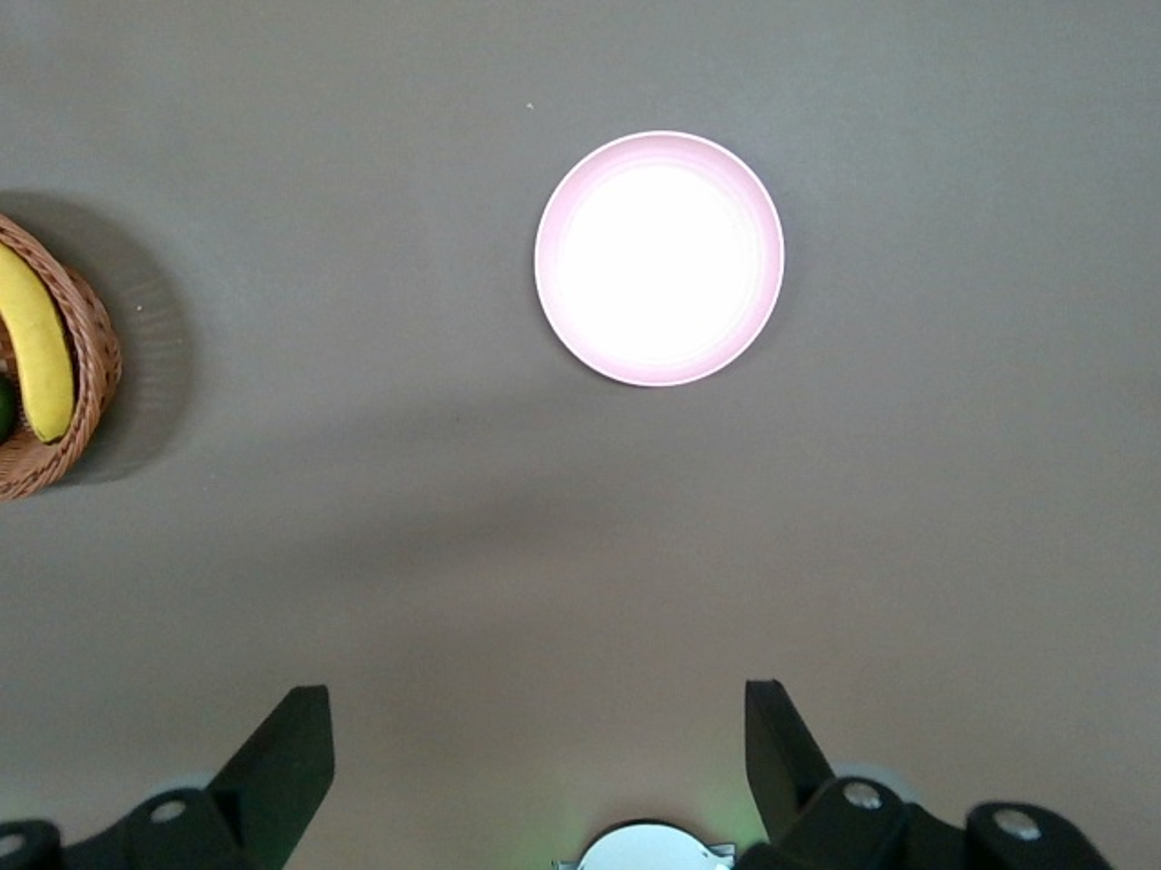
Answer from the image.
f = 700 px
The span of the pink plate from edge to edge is 199 mm.
